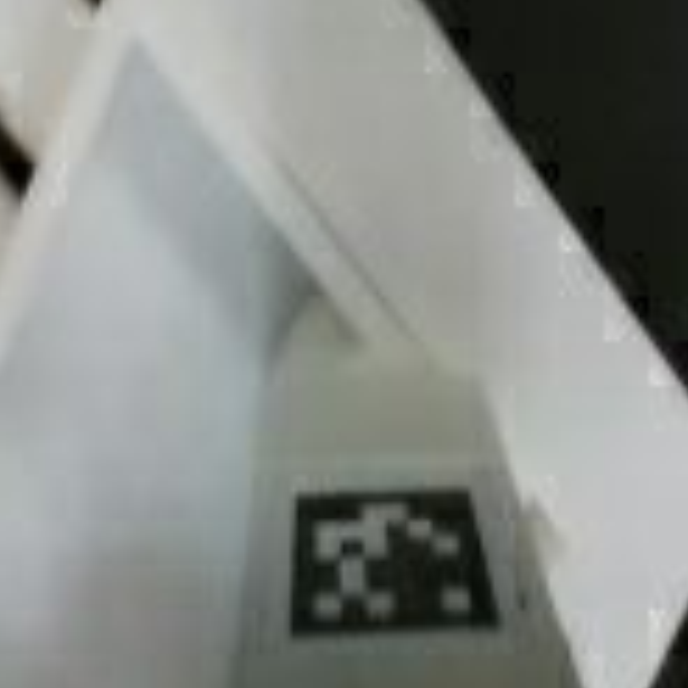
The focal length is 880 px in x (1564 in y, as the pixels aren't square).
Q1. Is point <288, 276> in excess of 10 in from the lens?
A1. nope

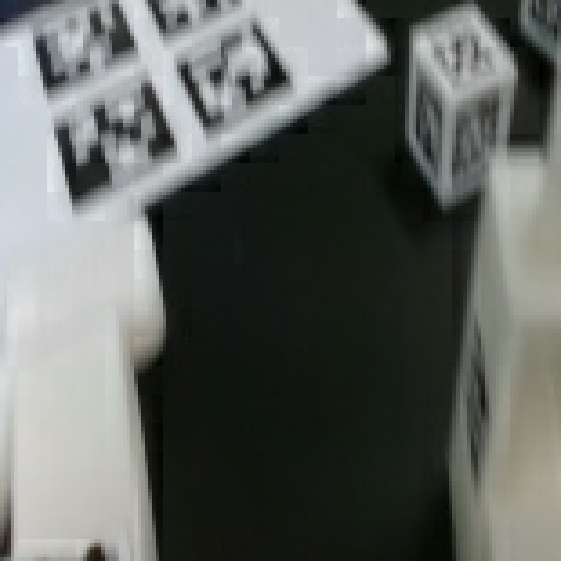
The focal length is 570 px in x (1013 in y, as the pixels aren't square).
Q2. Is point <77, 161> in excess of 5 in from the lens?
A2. yep

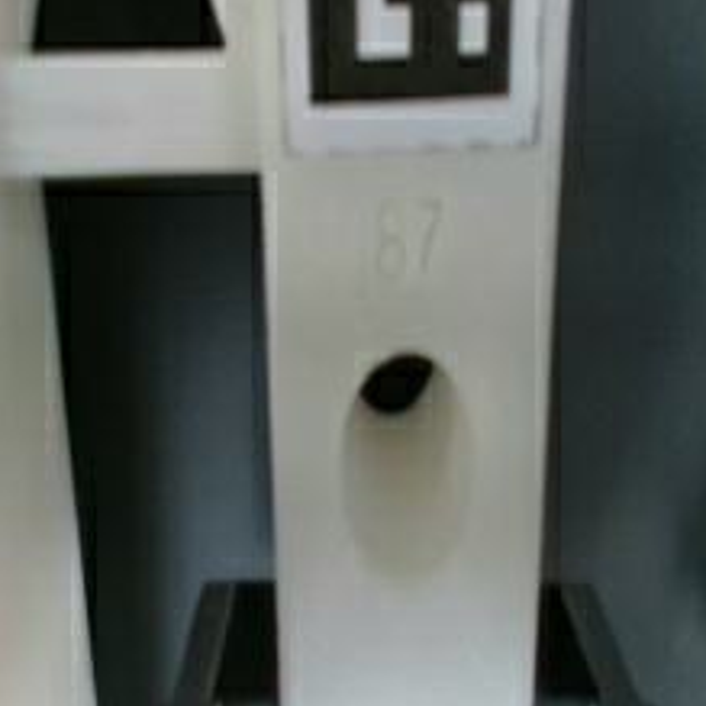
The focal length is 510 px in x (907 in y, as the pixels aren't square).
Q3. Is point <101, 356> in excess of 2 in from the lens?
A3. yep

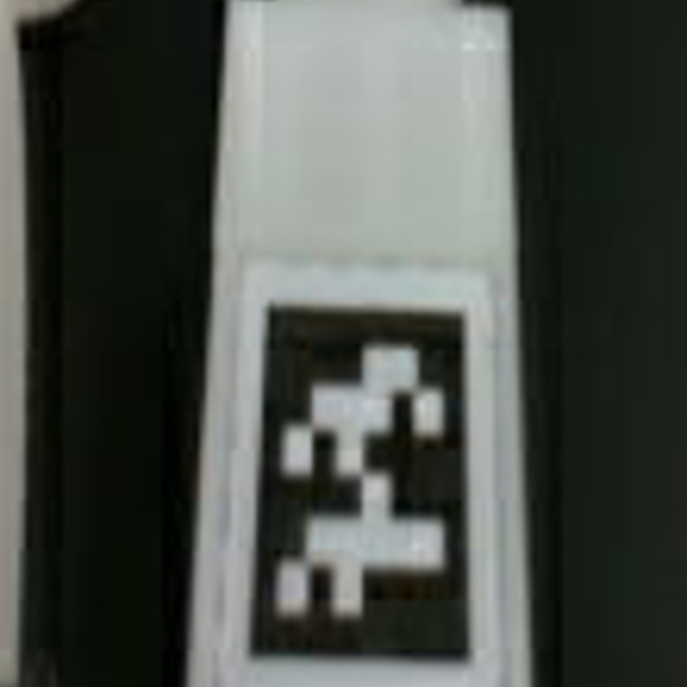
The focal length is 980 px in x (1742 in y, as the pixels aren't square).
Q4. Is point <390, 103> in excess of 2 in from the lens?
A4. yep

